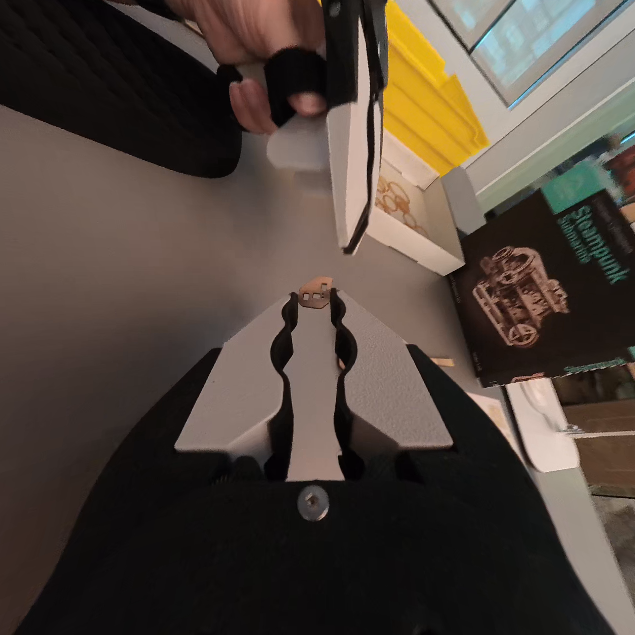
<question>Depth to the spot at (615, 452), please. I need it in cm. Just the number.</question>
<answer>182.7</answer>
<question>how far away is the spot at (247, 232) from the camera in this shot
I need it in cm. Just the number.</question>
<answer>21.6</answer>
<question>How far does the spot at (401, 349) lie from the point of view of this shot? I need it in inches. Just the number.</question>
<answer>3.7</answer>
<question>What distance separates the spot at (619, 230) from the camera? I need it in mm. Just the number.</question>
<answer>242</answer>
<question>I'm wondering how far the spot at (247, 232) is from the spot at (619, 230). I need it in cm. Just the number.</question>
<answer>33.2</answer>
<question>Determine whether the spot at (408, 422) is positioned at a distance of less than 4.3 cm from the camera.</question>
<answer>no</answer>
